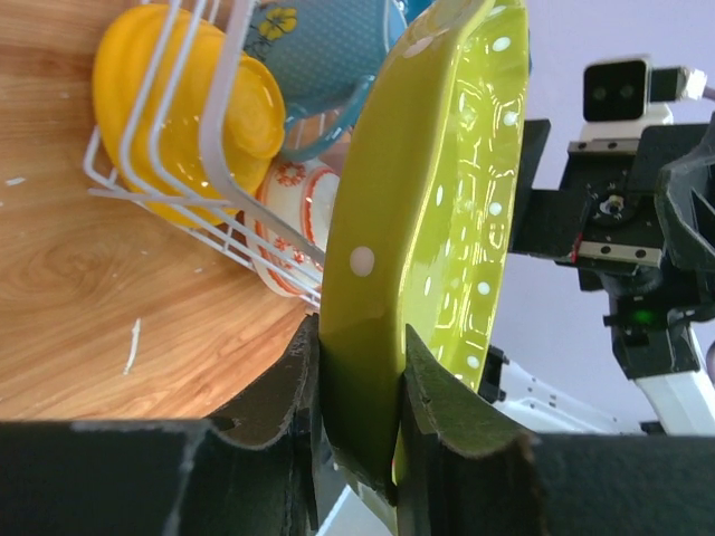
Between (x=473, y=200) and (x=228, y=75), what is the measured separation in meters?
0.122

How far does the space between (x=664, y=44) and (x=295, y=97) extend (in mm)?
578

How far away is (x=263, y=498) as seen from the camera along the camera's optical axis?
2.06 inches

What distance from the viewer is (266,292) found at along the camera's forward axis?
1.326 feet

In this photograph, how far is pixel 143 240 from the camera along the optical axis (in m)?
0.293

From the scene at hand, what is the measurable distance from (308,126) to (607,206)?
21.5 centimetres

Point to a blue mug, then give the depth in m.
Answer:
[327, 45], 0.311 m

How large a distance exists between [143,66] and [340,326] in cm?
19.9

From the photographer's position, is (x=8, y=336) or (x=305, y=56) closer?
(x=8, y=336)

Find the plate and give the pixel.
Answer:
(434, 201)

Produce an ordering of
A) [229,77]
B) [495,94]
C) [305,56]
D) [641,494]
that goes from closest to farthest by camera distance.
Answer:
1. [641,494]
2. [229,77]
3. [495,94]
4. [305,56]

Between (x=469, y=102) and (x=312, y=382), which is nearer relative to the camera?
(x=312, y=382)

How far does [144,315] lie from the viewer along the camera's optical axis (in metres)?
0.290

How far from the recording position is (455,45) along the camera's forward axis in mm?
105

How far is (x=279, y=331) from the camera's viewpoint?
1.379ft

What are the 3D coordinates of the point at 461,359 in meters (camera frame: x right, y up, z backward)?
(0.055, -0.048, -0.252)

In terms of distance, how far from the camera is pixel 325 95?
0.332m

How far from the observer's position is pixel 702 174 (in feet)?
0.796

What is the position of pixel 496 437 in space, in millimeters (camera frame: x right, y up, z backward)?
(20, -24, -67)
